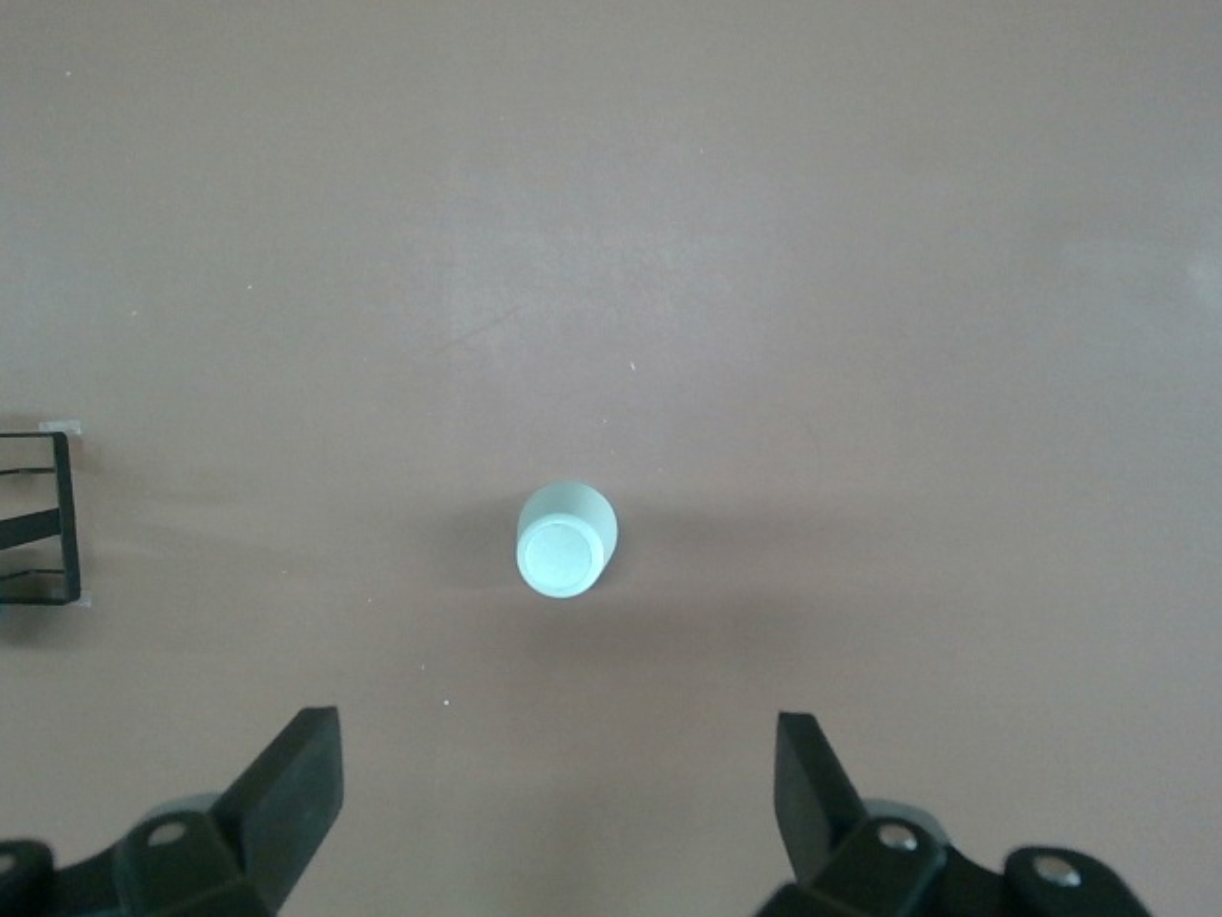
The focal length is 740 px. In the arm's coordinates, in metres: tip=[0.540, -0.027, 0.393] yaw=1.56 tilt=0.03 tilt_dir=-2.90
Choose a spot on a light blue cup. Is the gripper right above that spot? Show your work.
Light blue cup: at (566, 524)
Where the gripper would land: (600, 497)
Error right in the image ≈ -0.021 m
Error up in the image ≈ -0.008 m
Image right, in the arm's axes = (cos(yaw), sin(yaw)) = (cos(1.56), sin(1.56)) = (0.011, 1.000)
Image up, in the arm's axes = (-sin(yaw), cos(yaw)) = (-1.000, 0.011)
Move = error right · image right + error up · image up = -0.021 · (0.011, 1.000) + (-0.008) · (-1.000, 0.011) = (0.008, -0.021) m
Goal = tip + move = (0.540, -0.027) + (0.008, -0.021) = (0.548, -0.048) m
Length of the move = √(0.008² + (-0.021)²) = 0.022 m
Lined up (within 0.02 m)? 0.022 ≥ 0.02, so no
